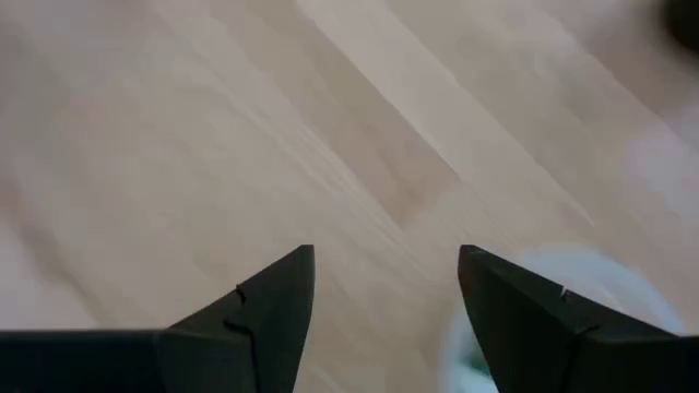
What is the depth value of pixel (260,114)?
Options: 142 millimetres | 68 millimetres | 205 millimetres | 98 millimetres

205 millimetres

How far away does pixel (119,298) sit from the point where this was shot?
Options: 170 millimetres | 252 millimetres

170 millimetres

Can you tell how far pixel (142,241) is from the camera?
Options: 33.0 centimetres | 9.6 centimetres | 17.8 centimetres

17.8 centimetres

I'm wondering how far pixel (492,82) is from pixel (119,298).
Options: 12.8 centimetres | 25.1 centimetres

25.1 centimetres

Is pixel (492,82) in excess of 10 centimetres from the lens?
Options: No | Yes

Yes

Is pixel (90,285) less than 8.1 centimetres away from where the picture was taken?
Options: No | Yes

No

